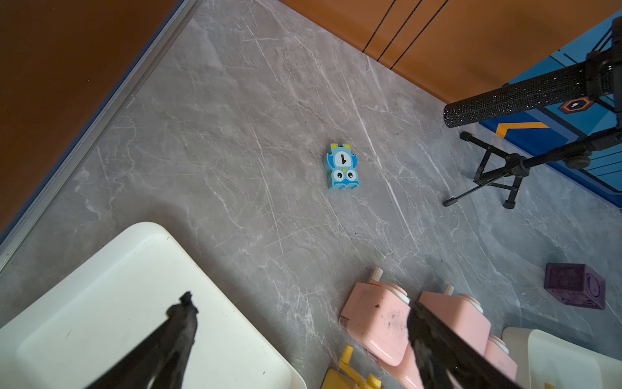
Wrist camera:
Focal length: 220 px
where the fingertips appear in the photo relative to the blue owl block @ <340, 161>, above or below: below
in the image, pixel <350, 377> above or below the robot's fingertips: below
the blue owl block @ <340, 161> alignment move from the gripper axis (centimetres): 6 right and 3 down
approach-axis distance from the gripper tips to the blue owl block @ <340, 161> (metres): 0.27
